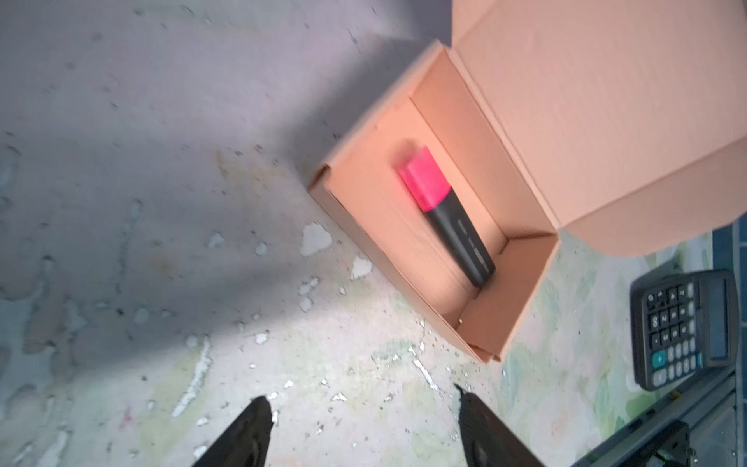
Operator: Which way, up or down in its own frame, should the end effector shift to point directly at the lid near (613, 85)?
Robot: It's up in the gripper's frame.
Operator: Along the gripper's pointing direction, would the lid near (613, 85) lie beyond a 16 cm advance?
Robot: Nope.
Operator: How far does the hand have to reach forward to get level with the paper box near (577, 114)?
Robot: 9.8 cm ahead.
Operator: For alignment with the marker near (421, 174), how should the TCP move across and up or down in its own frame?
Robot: It's 3.7 cm right and 5.1 cm up.
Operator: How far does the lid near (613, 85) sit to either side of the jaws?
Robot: Something like 12.6 cm right.
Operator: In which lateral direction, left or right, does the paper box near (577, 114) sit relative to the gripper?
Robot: Confirmed: right.
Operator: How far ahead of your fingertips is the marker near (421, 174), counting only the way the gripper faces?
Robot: 11.4 cm along the approach axis.
